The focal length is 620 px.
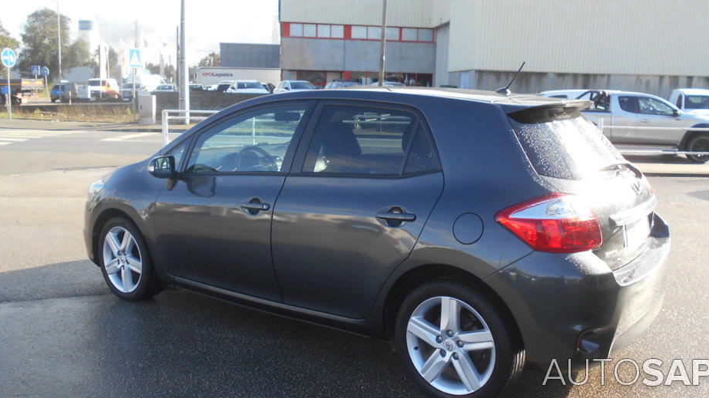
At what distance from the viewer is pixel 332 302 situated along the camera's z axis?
3.70 metres

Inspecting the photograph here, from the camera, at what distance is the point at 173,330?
4.34 metres

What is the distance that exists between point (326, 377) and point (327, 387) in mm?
129

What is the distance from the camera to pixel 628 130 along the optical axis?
15.3 meters

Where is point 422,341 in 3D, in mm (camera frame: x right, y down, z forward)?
(372, 784, 3427)

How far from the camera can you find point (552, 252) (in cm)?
294

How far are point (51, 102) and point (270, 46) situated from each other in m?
21.9

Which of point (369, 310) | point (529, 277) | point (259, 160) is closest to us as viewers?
point (529, 277)

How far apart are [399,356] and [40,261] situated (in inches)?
160

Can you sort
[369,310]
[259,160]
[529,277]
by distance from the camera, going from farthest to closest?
1. [259,160]
2. [369,310]
3. [529,277]

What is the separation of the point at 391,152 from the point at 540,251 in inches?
40.5

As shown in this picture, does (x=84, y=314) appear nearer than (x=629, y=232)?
No

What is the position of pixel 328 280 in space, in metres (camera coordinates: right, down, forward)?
(-0.15, 0.48, 3.66)

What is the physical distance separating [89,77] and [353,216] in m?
78.0

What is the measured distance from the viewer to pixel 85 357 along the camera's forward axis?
12.8ft

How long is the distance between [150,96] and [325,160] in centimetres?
2474

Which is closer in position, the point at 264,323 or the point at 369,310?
the point at 369,310

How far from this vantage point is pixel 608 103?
15.8 metres

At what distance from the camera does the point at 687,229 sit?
7.53 meters

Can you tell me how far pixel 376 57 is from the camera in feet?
151

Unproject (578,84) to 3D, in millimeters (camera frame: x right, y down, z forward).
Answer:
(12562, -6432, 34732)

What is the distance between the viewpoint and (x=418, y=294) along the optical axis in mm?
3316

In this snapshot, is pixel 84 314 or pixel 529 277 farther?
pixel 84 314
